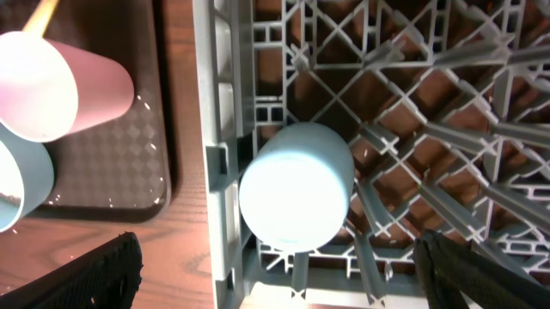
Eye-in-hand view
Estimate, in the real 3D scene, the distance from point (165,44) to point (164,179). Report lengths in inches. Just the number. Answer: 5.3
the depth at point (72,291), in inches? Just the number. Answer: 2.6
What is the true 3D distance from point (86,92) to point (250,136), in inches? Just the number. Answer: 5.1
Along the viewing direction, how far away is point (164,179), in inches? Just the number. Answer: 11.5
How far do you reckon point (374,95) is from point (473,118), in inches? Just the number. Answer: 3.2
